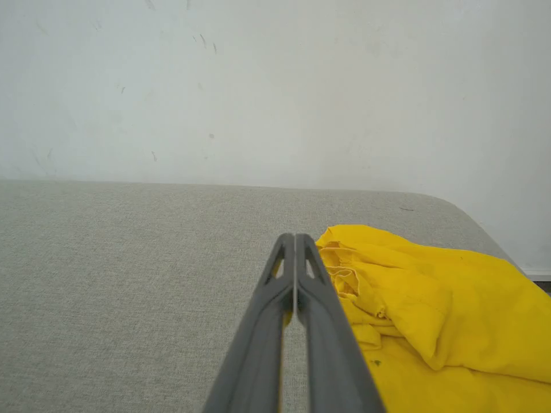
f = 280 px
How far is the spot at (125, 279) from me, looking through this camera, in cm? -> Roughly 26.9 centimeters.
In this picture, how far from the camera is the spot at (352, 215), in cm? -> Roughly 37.9 centimeters.
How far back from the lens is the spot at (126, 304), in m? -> Roughly 0.246 meters.
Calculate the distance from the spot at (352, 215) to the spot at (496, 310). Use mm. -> Roughly 192 millimeters.
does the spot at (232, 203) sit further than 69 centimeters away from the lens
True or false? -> False.
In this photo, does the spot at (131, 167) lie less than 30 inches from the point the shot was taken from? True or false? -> True.
